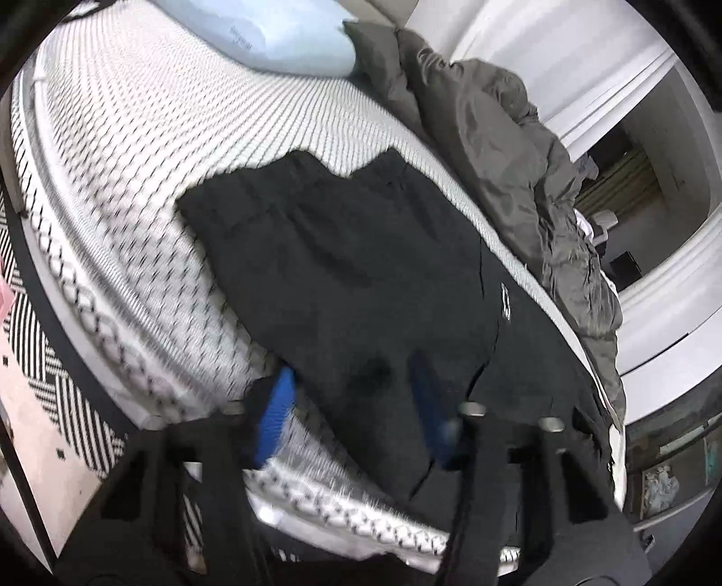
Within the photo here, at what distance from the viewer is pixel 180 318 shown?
11.4cm

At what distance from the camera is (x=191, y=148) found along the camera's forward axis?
0.161 m

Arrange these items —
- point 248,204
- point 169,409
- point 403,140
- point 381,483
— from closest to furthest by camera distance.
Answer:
point 169,409 < point 381,483 < point 248,204 < point 403,140

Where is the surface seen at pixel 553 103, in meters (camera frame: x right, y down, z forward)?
(1.416, -1.308, 1.254)

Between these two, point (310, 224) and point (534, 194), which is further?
point (534, 194)

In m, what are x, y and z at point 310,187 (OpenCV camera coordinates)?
(-0.034, -0.078, 0.205)

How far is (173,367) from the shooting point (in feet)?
0.330

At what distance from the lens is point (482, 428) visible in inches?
2.63

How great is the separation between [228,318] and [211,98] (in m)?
0.229

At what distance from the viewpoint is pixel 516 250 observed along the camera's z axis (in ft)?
2.020

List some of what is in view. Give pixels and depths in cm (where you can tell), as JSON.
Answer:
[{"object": "pale blue pillow", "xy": [280, 36]}, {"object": "crumpled grey-green blanket", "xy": [509, 158], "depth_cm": 58.3}]

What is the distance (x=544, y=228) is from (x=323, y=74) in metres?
0.680

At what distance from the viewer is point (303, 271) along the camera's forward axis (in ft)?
0.527

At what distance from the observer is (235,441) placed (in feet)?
0.212

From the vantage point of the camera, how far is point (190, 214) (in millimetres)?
136

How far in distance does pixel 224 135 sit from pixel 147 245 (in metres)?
0.132

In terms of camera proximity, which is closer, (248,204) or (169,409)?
(169,409)

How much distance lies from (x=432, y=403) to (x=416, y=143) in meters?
0.632
